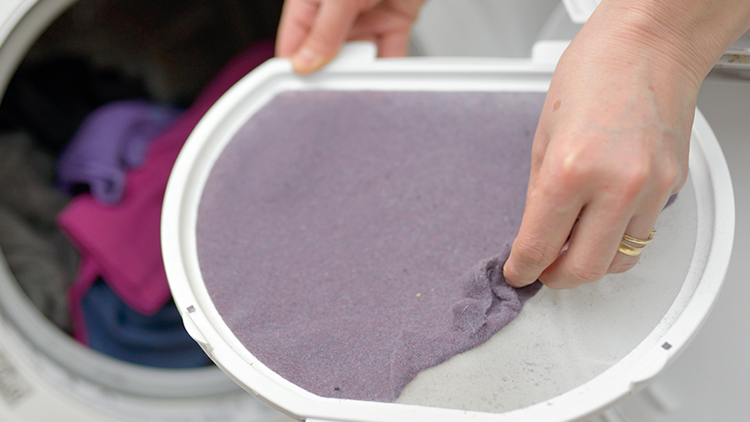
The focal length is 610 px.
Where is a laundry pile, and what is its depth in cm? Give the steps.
Location: (96, 204)
Opposite edges: (85, 66), (110, 355)
Apparent size = sqrt((110 - 85)^2 + (355 - 66)^2) = 290 px
Physical size ≈ 25.6 cm
Depth = focal length * physical size / apparent size = 610 * 25.6 / 290 = 53.8 cm
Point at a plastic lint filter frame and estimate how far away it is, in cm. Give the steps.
Location: (514, 360)
Opposite edges: (161, 227), (693, 333)
Apparent size = sqrt((693 - 161)^2 + (333 - 227)^2) = 542 px
Physical size ≈ 26.2 cm
Depth = focal length * physical size / apparent size = 610 * 26.2 / 542 = 29.5 cm
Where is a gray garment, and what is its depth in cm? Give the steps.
Location: (32, 223)
Opposite edges: (6, 133), (63, 329)
Apparent size = sqrt((63 - 6)^2 + (329 - 133)^2) = 204 px
Physical size ≈ 18.0 cm
Depth = focal length * physical size / apparent size = 610 * 18.0 / 204 = 53.8 cm
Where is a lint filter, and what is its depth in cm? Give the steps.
Location: (413, 260)
Opposite edges: (166, 195), (698, 324)
Apparent size = sqrt((698 - 166)^2 + (324 - 195)^2) = 547 px
Physical size ≈ 28.3 cm
Depth = focal length * physical size / apparent size = 610 * 28.3 / 547 = 31.6 cm
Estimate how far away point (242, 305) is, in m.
0.313
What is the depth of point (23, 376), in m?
0.399
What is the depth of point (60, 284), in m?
0.520
